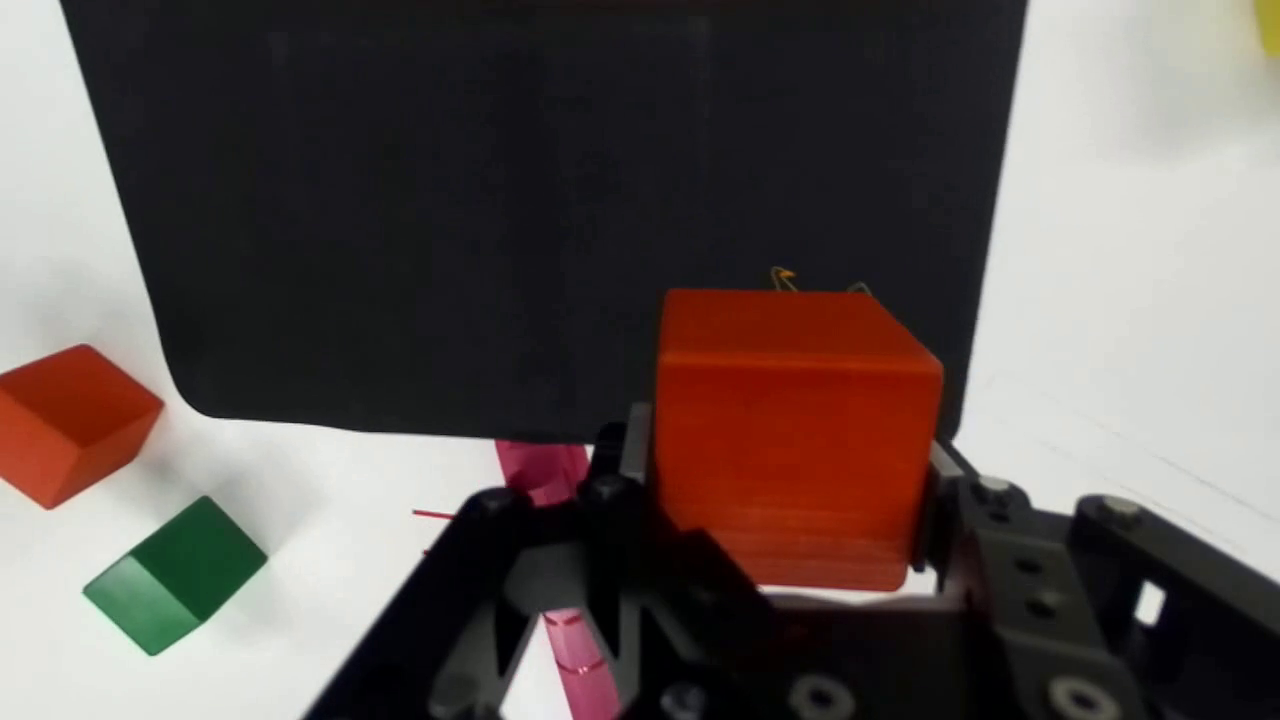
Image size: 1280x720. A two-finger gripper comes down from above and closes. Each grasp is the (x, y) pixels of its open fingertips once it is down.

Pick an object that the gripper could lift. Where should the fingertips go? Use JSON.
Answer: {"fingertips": [[127, 505], [237, 628]]}

